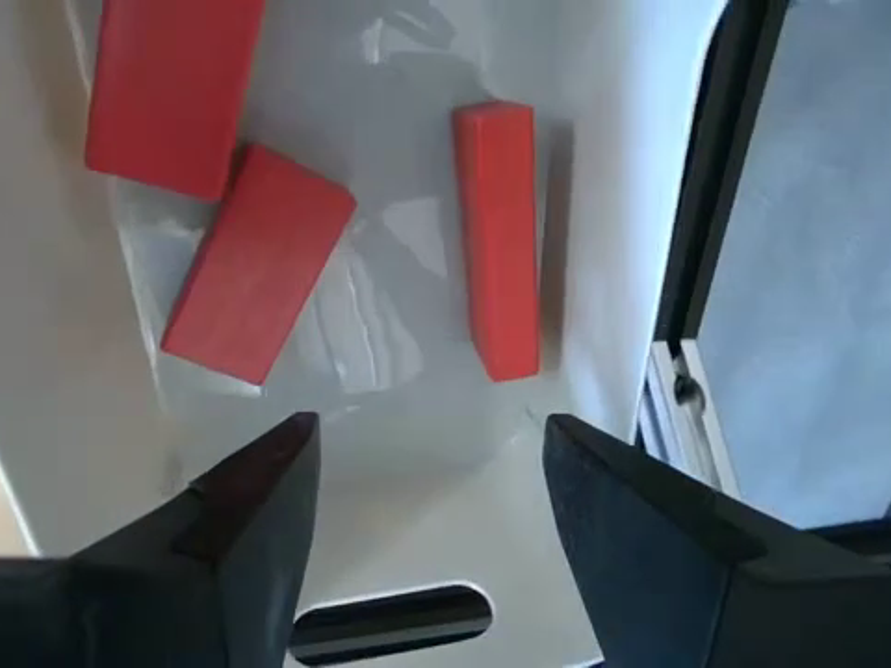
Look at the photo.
Query: If a banner gradually covered the image from the bottom up, which of the red bar block @ (286, 210) or the orange-red block @ (175, 43) would be hidden first?
Result: the red bar block
Query: Cutting away the image from the bottom up, is the orange-red block @ (175, 43) gone before the red bar block @ (286, 210)?
Result: no
